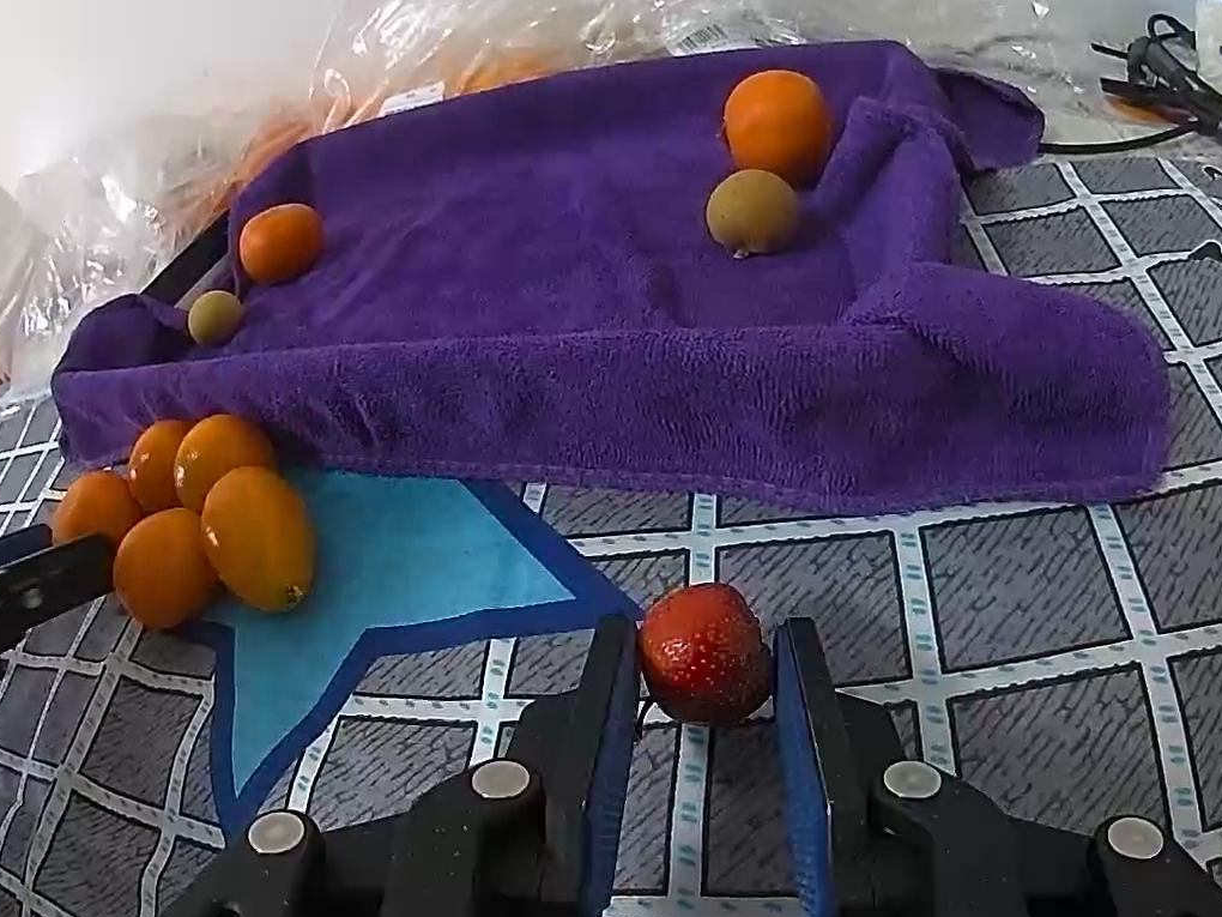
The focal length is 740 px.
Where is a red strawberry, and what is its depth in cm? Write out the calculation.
Pixel: (701, 644)
Opposite edges: (686, 586), (721, 725)
Apparent size = sqrt((721 - 686)^2 + (725 - 586)^2) = 143 px
Actual size: about 2.2 cm
Depth = focal length * actual size / apparent size = 740 * 2.2 / 143 = 11.4 cm
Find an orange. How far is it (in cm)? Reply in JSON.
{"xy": [255, 525], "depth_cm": 15.6}
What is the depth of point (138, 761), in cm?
13.5
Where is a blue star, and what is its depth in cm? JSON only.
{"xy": [422, 563], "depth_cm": 16.7}
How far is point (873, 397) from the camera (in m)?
0.139
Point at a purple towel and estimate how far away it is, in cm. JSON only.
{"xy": [521, 297], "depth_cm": 23.0}
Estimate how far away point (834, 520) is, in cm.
15.2
